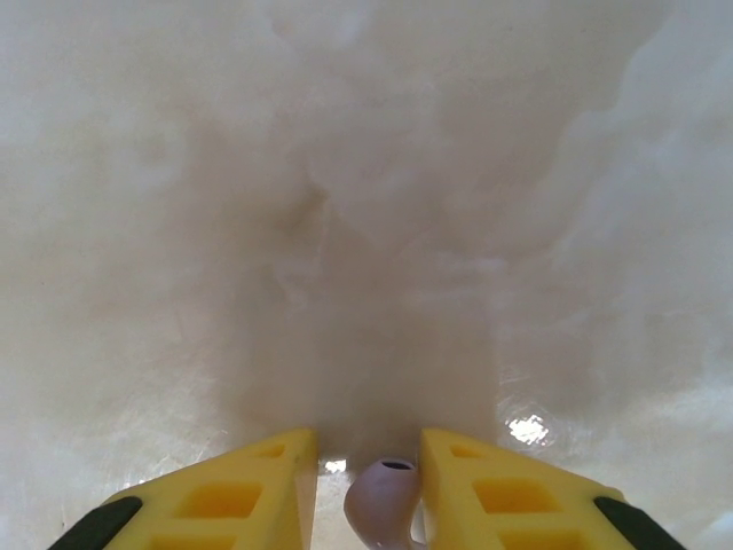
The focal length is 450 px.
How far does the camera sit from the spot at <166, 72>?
About 3.0 in

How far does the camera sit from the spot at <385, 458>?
About 3.7 in

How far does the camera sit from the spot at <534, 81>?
About 3.0 in

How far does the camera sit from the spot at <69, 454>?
About 3.6 in

